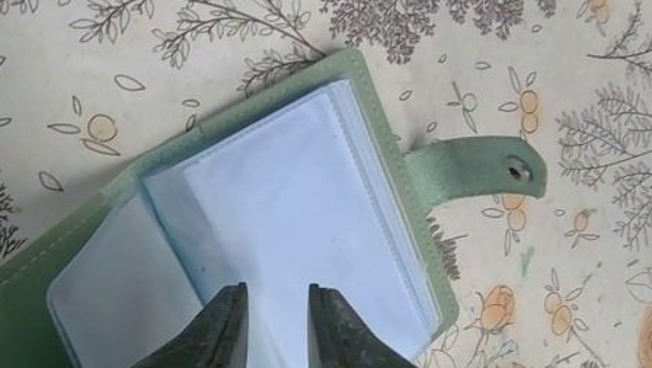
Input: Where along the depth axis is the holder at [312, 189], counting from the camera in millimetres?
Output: 184 millimetres
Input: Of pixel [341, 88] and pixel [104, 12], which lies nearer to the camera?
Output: Pixel [104, 12]
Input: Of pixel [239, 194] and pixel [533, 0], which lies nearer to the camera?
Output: Pixel [239, 194]
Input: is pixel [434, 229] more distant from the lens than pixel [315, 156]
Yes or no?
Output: Yes
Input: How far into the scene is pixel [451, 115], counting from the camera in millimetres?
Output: 228 millimetres
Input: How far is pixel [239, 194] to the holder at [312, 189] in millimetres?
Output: 24 millimetres
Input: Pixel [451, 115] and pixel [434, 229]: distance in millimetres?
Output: 41 millimetres
